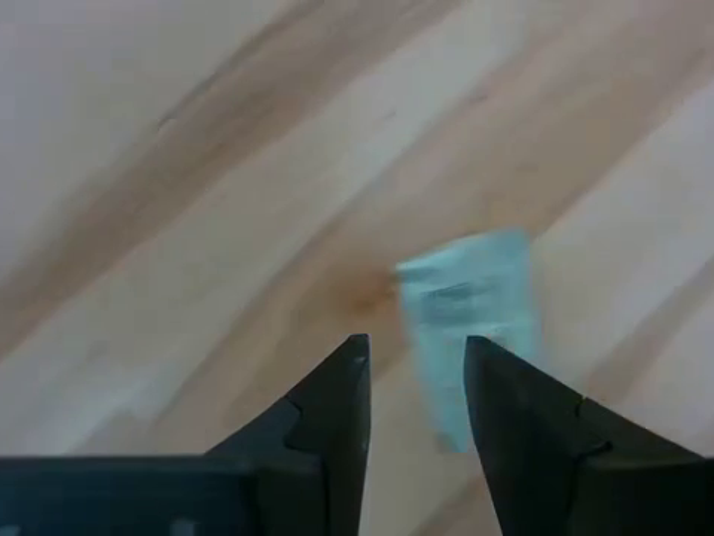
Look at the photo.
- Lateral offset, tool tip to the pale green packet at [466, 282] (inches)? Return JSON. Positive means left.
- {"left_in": -0.6}
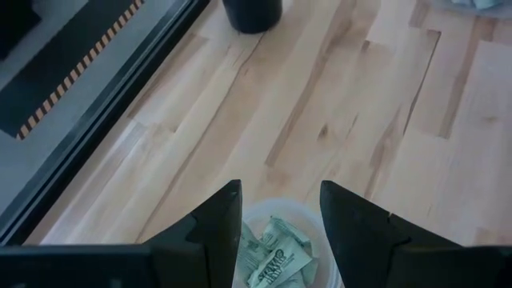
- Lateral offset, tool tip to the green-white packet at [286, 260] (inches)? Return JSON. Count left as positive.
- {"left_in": -0.6}
